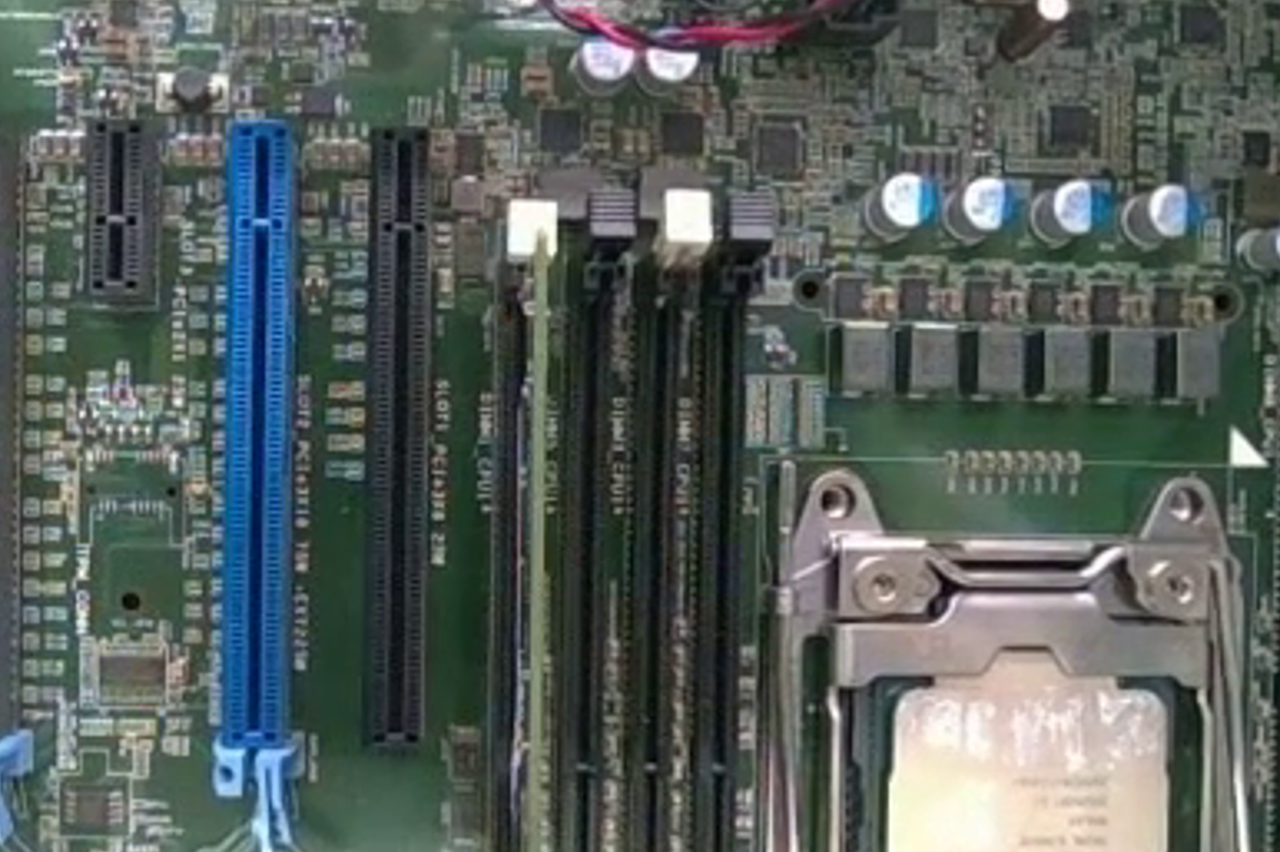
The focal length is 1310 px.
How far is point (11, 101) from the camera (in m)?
0.195
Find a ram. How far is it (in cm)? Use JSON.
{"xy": [542, 621], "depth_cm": 19.3}
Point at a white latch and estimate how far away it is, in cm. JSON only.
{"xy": [535, 220], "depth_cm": 18.0}
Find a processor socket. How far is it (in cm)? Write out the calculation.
Location: (1026, 807)
Opposite edges: (759, 786), (1247, 806)
Size in the image = sqrt((1247 - 759)**2 + (806 - 786)**2) = 488 px
True size ~ 7.7 cm
Distance from the camera = focal length * true size / size in the image = 1310 * 7.7 / 488 = 20.7 cm
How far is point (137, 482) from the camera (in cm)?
19.6
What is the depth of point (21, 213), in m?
0.195
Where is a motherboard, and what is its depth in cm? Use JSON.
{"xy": [134, 588], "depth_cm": 19.6}
